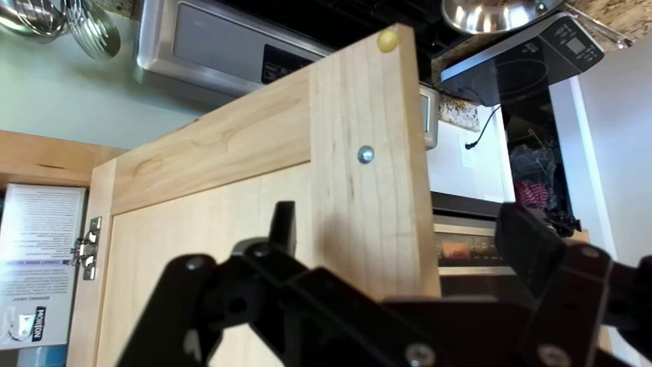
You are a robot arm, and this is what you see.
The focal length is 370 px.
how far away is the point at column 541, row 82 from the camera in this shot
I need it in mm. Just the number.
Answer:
1217
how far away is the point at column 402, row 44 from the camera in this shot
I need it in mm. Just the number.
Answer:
167
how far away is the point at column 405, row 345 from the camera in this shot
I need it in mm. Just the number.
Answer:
71
